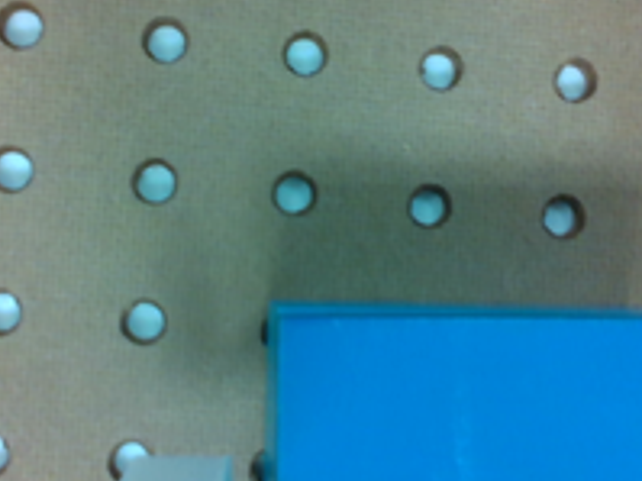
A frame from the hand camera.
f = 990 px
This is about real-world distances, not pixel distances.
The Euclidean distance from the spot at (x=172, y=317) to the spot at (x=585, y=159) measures 8.2 cm.
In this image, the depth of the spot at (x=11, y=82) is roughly 17.3 cm.
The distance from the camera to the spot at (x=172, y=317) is 17.8 cm.
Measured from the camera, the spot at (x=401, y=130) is 18.3 cm away.
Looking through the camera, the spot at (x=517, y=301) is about 18.7 cm away.
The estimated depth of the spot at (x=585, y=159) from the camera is 18.8 cm.
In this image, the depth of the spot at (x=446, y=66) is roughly 18.6 cm.
